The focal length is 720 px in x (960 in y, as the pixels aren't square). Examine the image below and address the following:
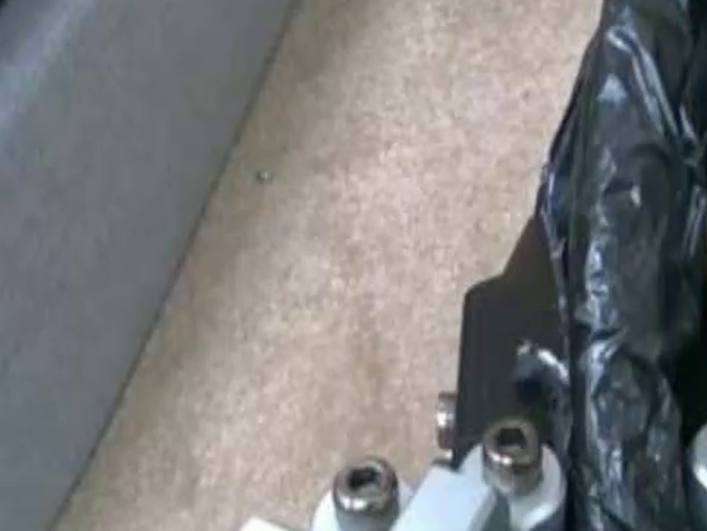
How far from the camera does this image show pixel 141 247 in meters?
0.52

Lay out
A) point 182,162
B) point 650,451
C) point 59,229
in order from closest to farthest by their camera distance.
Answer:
point 650,451, point 59,229, point 182,162

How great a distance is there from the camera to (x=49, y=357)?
0.46 meters

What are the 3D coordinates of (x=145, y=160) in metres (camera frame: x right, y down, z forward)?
(-0.133, -0.052, 0.503)

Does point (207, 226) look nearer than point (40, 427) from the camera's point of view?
No

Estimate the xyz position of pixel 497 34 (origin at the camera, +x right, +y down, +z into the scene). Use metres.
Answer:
(0.119, -0.142, 0.577)

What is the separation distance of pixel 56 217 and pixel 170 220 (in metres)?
0.10

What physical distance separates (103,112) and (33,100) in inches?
1.98

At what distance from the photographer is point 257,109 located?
612 mm

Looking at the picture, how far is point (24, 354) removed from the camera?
0.45 meters

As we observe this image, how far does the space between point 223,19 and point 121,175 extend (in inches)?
5.04

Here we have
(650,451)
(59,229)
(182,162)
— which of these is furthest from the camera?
(182,162)

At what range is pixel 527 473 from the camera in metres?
0.10

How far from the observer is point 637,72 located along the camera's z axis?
0.358ft

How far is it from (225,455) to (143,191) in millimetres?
143

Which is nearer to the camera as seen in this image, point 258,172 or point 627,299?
point 627,299

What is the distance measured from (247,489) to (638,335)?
39.3 centimetres

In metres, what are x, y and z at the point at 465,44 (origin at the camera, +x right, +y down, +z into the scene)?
(0.093, -0.135, 0.580)

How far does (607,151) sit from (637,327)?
0.074 ft

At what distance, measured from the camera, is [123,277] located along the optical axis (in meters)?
0.51

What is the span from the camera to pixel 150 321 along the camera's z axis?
53.5cm

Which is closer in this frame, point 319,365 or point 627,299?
point 627,299

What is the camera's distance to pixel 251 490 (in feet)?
1.52
